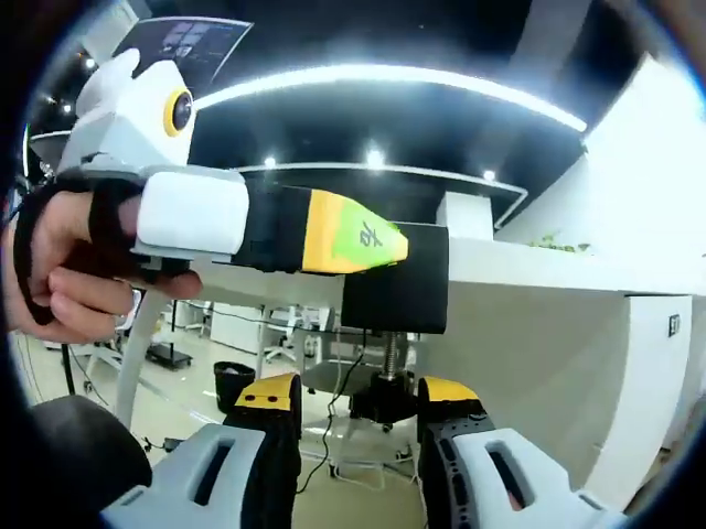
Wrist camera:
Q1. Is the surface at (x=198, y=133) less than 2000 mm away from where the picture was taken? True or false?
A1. False.

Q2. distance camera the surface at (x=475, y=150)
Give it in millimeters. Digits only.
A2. 2608

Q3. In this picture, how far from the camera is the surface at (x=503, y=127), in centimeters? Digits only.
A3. 209.6

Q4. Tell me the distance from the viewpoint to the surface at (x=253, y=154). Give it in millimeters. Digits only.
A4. 3053

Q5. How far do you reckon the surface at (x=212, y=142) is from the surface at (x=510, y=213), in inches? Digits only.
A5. 206.0

